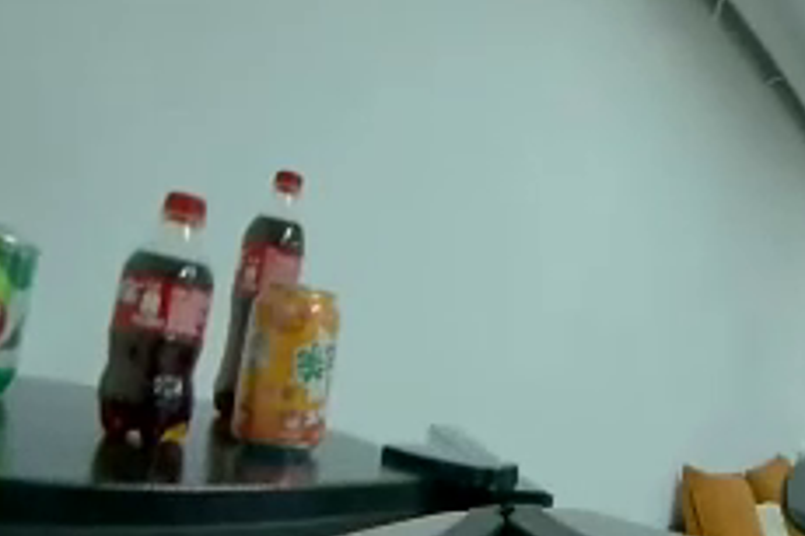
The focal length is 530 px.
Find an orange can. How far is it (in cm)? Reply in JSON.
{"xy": [295, 320], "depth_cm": 34.2}
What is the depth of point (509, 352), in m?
1.102
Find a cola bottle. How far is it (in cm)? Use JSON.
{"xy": [162, 303], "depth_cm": 29.2}
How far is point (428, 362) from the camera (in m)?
0.965
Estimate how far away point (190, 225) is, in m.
0.324
